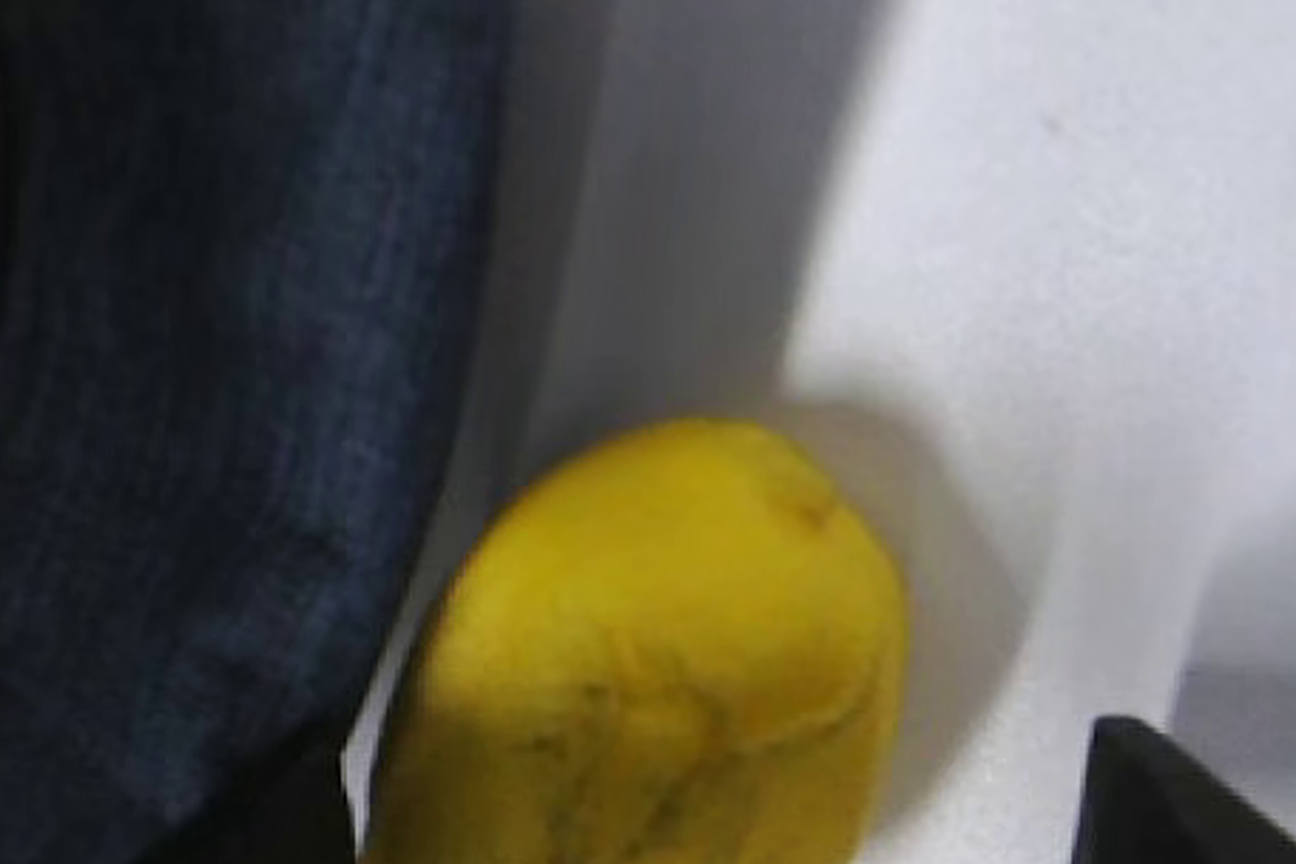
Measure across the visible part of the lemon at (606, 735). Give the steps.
Actual size: about 4.5 cm
Edges: (421, 642), (850, 857)
Apparent size = sqrt((850 - 421)^2 + (857 - 642)^2) = 480 px
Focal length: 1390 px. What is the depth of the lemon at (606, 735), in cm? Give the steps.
Depth = focal length * actual size / apparent size = 1390 * 4.5 / 480 = 13.0 cm
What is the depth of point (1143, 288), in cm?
12.9
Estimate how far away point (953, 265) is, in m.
0.136
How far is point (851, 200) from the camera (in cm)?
14.0
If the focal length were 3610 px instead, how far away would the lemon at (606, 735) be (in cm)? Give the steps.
Depth = focal length * actual size / apparent size = 3610 * 4.5 / 480 = 33.8 cm
